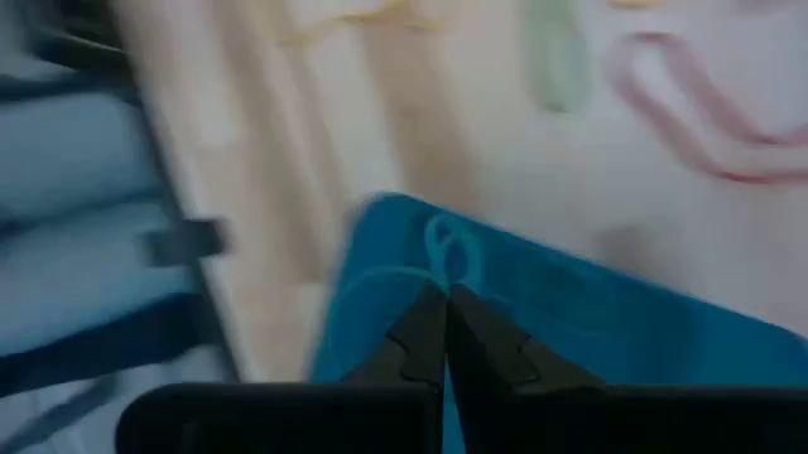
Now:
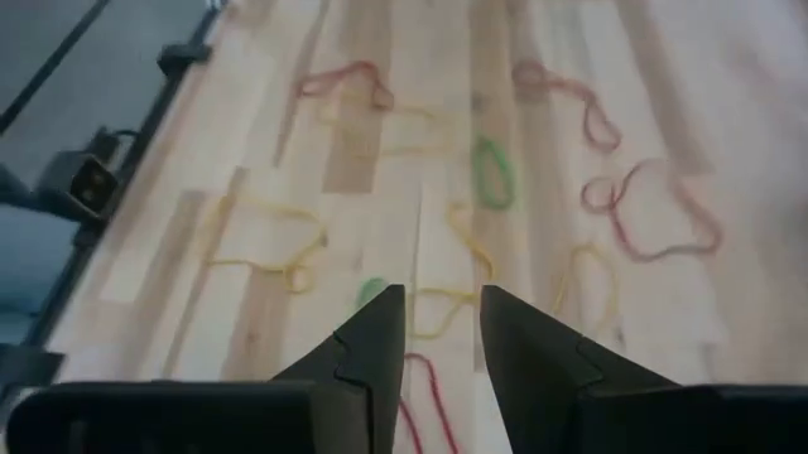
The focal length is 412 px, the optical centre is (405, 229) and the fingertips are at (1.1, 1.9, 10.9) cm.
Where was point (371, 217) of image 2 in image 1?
out of view
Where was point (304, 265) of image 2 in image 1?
out of view
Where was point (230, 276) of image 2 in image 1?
[334, 48]
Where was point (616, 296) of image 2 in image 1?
out of view
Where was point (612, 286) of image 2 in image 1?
out of view
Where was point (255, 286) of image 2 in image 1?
[372, 47]
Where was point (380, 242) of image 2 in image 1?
out of view
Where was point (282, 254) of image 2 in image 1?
out of view
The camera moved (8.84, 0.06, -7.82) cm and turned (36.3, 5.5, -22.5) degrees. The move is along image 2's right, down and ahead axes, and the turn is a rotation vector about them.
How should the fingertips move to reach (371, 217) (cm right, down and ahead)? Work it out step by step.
Same point in image 1: out of view, so can't triangulate
Depth by eye ≈ 35.1 cm
Right of the camera = (x − centre x) × depth ÷ focal length = (371 − 405) × 35.1 ÷ 412 = -2.9 cm
Down from the camera = (y − centre y) × depth ÷ focal length = (217 − 229) × 35.1 ÷ 412 = -1.0 cm
Offset = (right, down, depth) − fingertips = (-2.9, -1.0, 35.1) − (1.1, 1.9, 10.9) = (-4.0, -2.9, 24.2) cm
Between the fingers? no
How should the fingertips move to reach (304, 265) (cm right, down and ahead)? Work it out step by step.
Same point in image 1: out of view, so can't triangulate
Depth by eye ≈ 33.0 cm
Right of the camera = (x − centre x) × depth ÷ focal length = (304 − 405) × 33.0 ÷ 412 = -8.1 cm
Down from the camera = (y − centre y) × depth ÷ focal length = (265 − 229) × 33.0 ÷ 412 = 2.9 cm
Offset = (right, down, depth) − fingertips = (-8.1, 2.9, 33.0) − (1.1, 1.9, 10.9) = (-9.2, 1.0, 22.1) cm
Between the fingers? no
